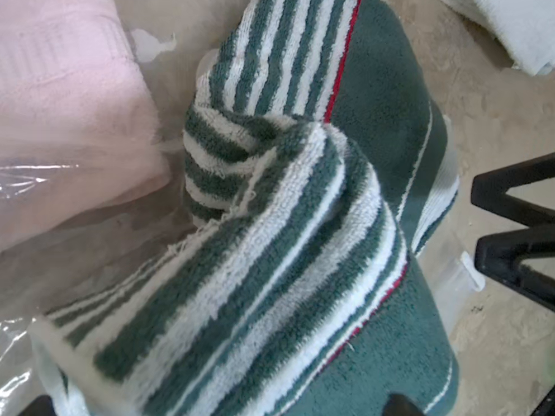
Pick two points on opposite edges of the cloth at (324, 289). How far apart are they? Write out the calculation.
Actual size ≈ 16.8 cm
Edge pixels: (185, 195), (455, 377)
Size in pixels = √((455 − 185)² + (377 − 195)²) = 326 px
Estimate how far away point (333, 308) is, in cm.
13.4
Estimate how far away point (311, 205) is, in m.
0.138
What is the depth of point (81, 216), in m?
0.206
